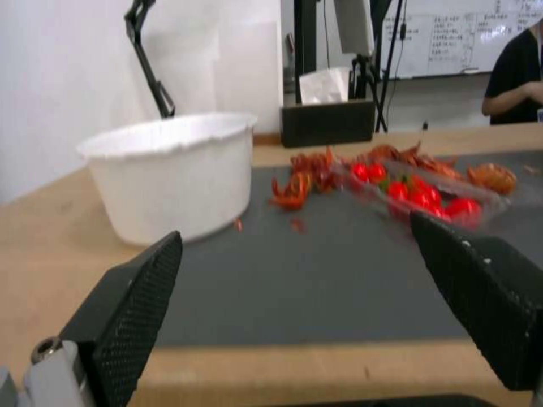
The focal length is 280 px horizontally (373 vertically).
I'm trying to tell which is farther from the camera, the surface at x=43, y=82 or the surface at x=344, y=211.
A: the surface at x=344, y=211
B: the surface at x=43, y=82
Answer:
B
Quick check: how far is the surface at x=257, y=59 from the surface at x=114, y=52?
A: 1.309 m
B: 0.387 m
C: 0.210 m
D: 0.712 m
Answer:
B
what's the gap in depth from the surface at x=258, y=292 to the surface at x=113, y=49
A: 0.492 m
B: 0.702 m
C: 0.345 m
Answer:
A
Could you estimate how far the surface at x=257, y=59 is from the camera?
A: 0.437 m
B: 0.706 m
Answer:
B
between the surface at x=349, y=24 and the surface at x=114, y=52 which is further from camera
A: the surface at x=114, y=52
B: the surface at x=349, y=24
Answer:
B
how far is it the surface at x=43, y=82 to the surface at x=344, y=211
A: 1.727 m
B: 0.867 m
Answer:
B
